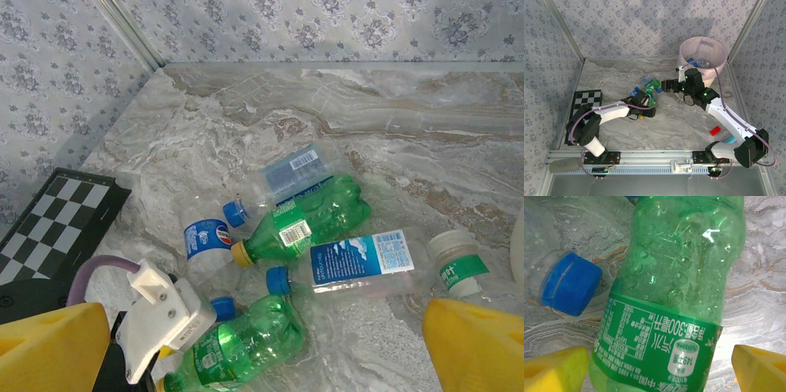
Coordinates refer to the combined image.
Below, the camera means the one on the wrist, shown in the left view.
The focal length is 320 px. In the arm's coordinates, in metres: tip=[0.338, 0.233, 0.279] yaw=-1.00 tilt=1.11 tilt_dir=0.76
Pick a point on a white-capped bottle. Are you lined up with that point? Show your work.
White-capped bottle: at (458, 265)
Going straight down, the gripper lands at: (370, 391)
Offset right in the picture ≈ 0.098 m
Offset up in the picture ≈ 0.087 m
Picture right, in the arm's axes = (cos(yaw), sin(yaw)) = (cos(-1.00), sin(-1.00)) = (0.540, -0.841)
Picture up, in the arm's axes = (-sin(yaw), cos(yaw)) = (0.841, 0.540)
Move = offset right * picture right + offset up * picture up = 0.098 * (0.540, -0.841) + 0.087 * (0.841, 0.540) = (0.126, -0.035) m
Goal = tip + move = (0.338, 0.233) + (0.126, -0.035) = (0.464, 0.198) m
Distance to move = sqrt(0.126^2 + (-0.035)^2) = 0.131 m
Lined up (within 0.02 m)? 0.131 >= 0.02, so no
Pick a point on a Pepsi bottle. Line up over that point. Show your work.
Pepsi bottle: at (201, 241)
Going straight down, the gripper lands at: (370, 391)
Offset right in the picture ≈ -0.153 m
Offset up in the picture ≈ 0.154 m
Picture right, in the arm's axes = (cos(yaw), sin(yaw)) = (cos(-1.00), sin(-1.00)) = (0.540, -0.841)
Picture up, in the arm's axes = (-sin(yaw), cos(yaw)) = (0.841, 0.540)
Move = offset right * picture right + offset up * picture up = -0.153 * (0.540, -0.841) + 0.154 * (0.841, 0.540) = (0.047, 0.212) m
Goal = tip + move = (0.338, 0.233) + (0.047, 0.212) = (0.385, 0.445) m
Distance to move = sqrt(0.047^2 + 0.212^2) = 0.217 m
Lined up already (within 0.02 m)? 0.217 >= 0.02, so no
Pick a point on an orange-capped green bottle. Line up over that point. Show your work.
Orange-capped green bottle: at (302, 220)
Going straight down, the gripper lands at: (370, 391)
Offset right in the picture ≈ -0.030 m
Offset up in the picture ≈ 0.153 m
Picture right, in the arm's axes = (cos(yaw), sin(yaw)) = (cos(-1.00), sin(-1.00)) = (0.540, -0.841)
Picture up, in the arm's axes = (-sin(yaw), cos(yaw)) = (0.841, 0.540)
Move = offset right * picture right + offset up * picture up = -0.030 * (0.540, -0.841) + 0.153 * (0.841, 0.540) = (0.112, 0.108) m
Goal = tip + move = (0.338, 0.233) + (0.112, 0.108) = (0.450, 0.341) m
Distance to move = sqrt(0.112^2 + 0.108^2) = 0.156 m
Lined up already (within 0.02 m)? 0.156 >= 0.02, so no
